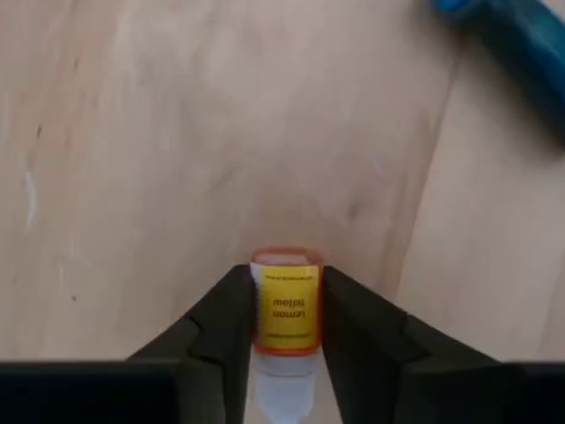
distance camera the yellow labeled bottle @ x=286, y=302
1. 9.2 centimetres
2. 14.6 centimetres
1. 9.2 centimetres
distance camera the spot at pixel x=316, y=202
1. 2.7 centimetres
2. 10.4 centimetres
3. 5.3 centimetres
2. 10.4 centimetres
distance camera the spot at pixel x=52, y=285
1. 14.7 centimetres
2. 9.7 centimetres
2. 9.7 centimetres
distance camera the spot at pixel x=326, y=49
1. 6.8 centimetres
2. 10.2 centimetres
2. 10.2 centimetres
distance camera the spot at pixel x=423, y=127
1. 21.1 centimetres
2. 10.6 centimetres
2. 10.6 centimetres
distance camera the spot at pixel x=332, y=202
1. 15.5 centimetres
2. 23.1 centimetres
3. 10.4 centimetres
3. 10.4 centimetres
